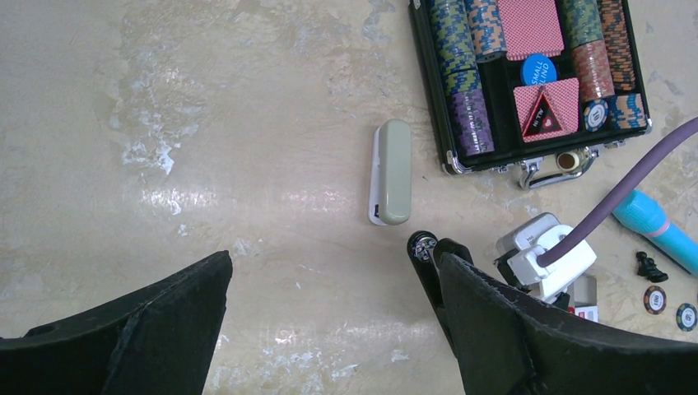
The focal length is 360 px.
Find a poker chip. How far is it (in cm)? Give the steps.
Location: (655, 295)
Edge pixels: (654, 285), (654, 314)
Apparent size = 314 - 285 = 29 px
Physical size ~ 4.0 cm
Depth = focal length * physical size / apparent size = 360 * 4.0 / 29 = 49.7 cm
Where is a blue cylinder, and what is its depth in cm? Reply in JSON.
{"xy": [638, 213], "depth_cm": 43.6}
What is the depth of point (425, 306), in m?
0.392
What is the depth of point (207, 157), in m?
0.334
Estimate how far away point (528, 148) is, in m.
0.390
